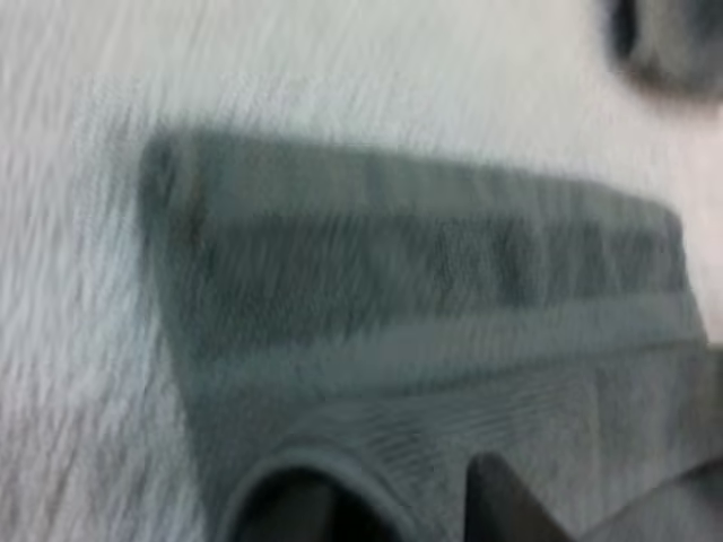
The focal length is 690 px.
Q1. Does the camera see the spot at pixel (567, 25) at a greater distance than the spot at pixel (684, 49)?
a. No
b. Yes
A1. a

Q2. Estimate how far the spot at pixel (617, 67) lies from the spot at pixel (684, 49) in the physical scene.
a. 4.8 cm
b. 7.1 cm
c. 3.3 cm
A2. b

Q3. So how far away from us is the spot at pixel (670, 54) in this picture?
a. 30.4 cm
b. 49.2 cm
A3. a

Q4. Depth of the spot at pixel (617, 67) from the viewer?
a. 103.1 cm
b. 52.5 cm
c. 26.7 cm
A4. c

